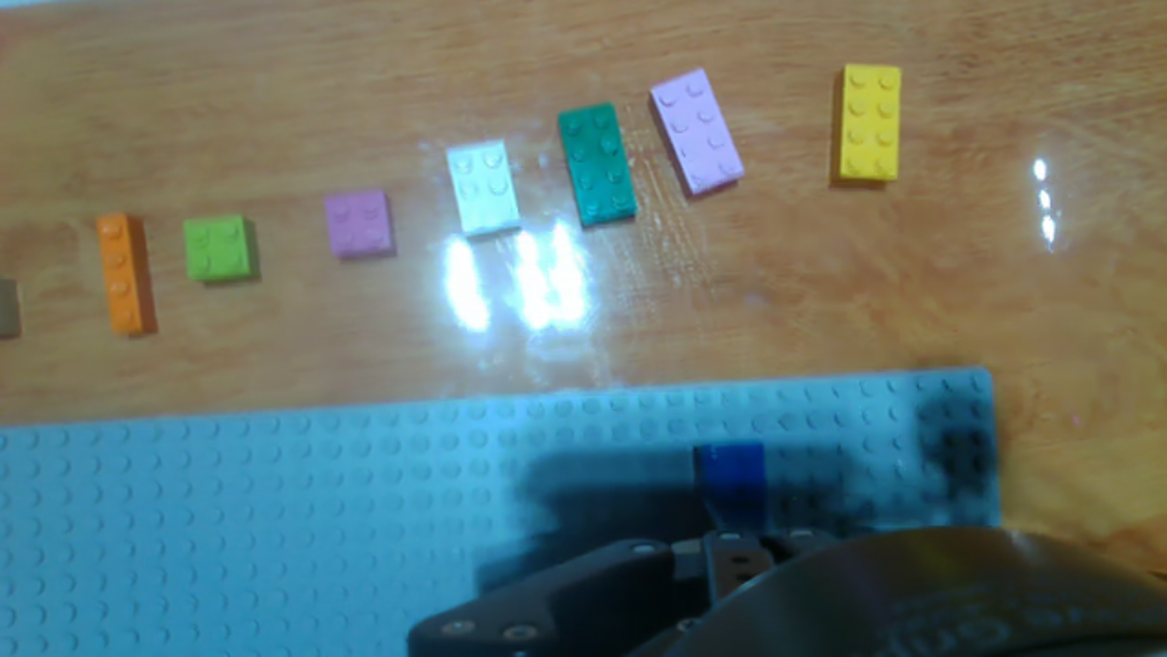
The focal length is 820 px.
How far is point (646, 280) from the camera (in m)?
0.24
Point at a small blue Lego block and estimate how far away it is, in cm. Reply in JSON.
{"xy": [732, 469], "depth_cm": 22.1}
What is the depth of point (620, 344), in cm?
23.5
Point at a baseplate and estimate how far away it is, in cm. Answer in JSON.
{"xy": [274, 511], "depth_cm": 22.5}
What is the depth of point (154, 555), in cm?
22.2
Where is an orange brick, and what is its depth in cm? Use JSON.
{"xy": [121, 274], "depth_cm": 22.1}
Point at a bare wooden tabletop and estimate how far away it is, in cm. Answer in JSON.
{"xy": [546, 347], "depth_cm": 23.4}
